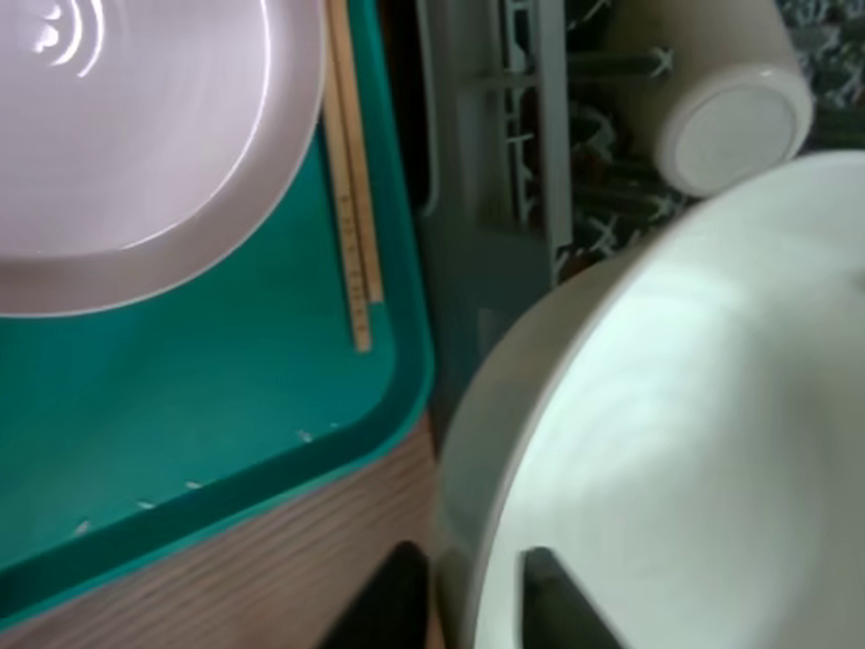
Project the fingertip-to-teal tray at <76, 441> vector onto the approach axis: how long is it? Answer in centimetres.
~13.2 centimeters
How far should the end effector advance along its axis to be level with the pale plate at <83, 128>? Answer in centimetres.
~15.1 centimeters
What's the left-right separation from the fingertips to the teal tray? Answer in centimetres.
15.6 centimeters to the left
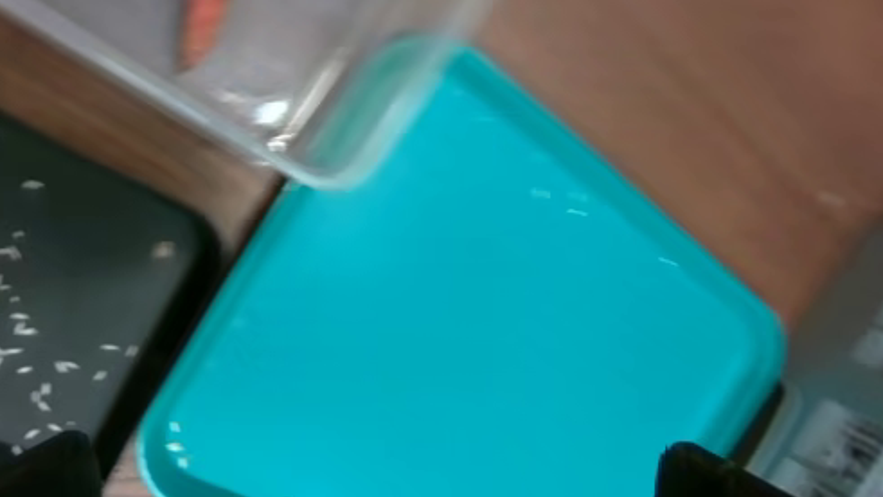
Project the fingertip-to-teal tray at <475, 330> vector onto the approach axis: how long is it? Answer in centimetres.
~24.7 centimeters
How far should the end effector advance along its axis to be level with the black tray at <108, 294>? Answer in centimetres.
~18.6 centimeters
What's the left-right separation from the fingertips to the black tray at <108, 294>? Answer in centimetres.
13.7 centimeters to the left
